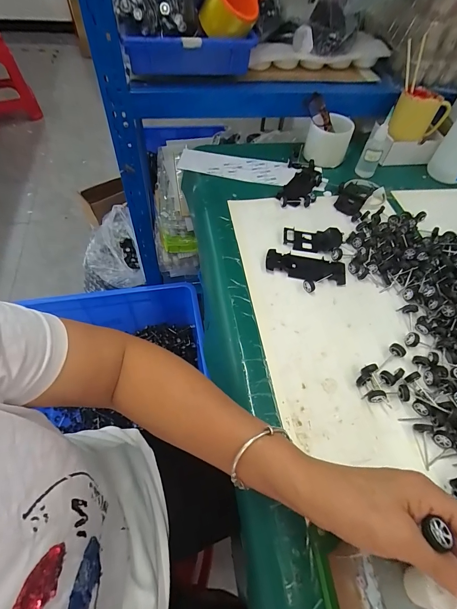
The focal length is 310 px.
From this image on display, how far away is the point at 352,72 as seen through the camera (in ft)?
2.222

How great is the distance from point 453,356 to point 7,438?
482 millimetres

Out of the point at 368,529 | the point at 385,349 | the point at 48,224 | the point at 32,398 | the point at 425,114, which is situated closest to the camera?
the point at 368,529

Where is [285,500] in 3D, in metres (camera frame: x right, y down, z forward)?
(0.044, 0.150, 0.239)

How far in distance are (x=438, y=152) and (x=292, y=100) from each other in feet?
1.091

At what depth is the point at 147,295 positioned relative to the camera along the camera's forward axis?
1.026m

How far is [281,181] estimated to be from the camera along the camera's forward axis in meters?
0.623

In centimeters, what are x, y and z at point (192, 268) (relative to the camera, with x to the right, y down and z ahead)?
(-11.9, -12.2, 103.8)

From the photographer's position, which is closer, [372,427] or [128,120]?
[372,427]

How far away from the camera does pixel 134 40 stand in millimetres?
523

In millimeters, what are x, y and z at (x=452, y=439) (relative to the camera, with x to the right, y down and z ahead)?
(251, 152, 350)

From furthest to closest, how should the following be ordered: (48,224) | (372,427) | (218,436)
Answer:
(48,224), (372,427), (218,436)

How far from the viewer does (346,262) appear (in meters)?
0.502

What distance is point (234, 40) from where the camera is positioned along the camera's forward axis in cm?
55.9

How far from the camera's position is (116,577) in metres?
0.287

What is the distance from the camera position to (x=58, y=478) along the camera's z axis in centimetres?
21.6

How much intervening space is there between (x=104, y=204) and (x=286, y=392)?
1254 millimetres

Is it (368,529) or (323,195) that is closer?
(368,529)

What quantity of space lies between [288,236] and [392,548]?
1.389 ft

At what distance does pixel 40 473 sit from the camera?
20.3cm

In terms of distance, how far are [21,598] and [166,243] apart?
0.842 metres

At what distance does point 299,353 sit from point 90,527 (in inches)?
11.22

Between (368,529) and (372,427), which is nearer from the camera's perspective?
(368,529)
